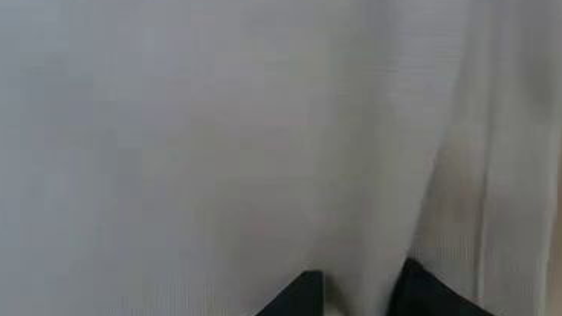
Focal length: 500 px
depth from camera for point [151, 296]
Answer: 130 millimetres
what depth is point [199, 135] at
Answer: 126 millimetres
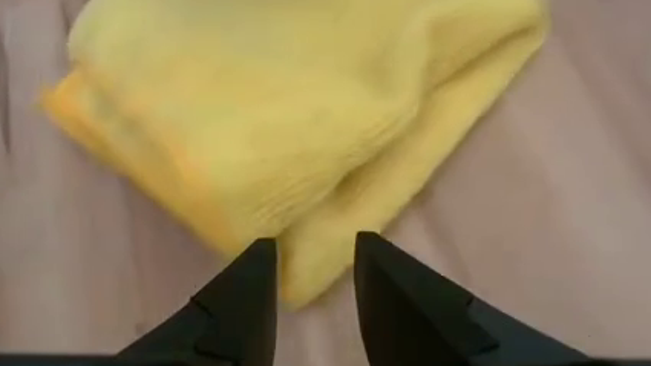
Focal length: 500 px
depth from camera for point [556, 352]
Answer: 63 millimetres
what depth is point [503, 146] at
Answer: 177 millimetres
